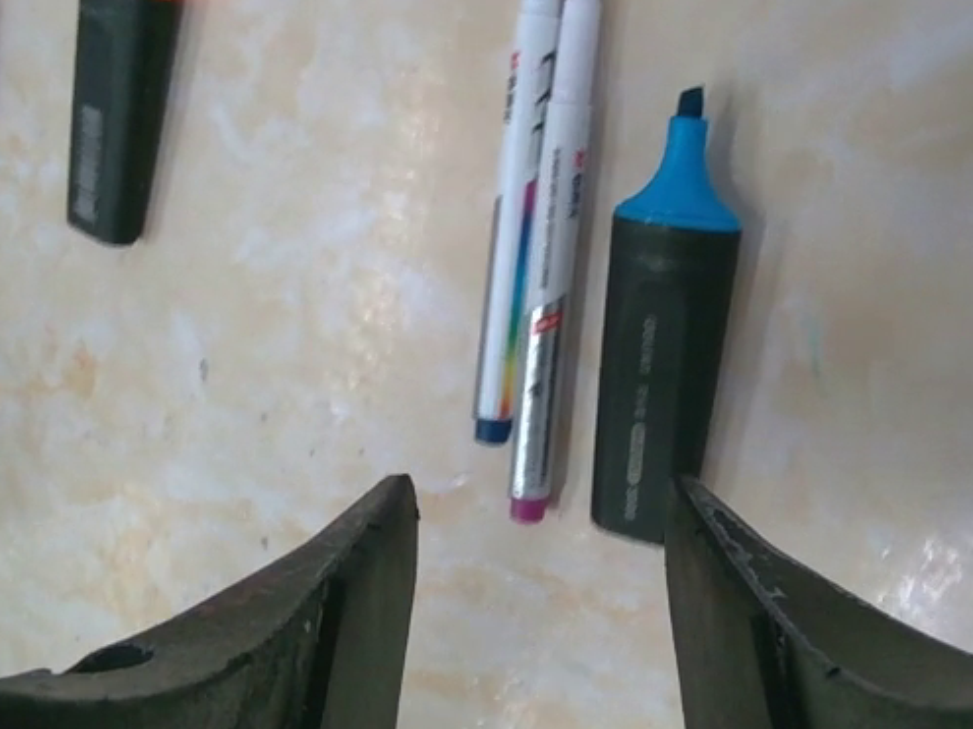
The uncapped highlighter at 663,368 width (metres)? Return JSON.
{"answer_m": 0.026}
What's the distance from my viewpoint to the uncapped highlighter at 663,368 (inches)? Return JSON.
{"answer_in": 7.1}
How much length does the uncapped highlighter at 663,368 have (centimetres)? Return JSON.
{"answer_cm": 9.9}
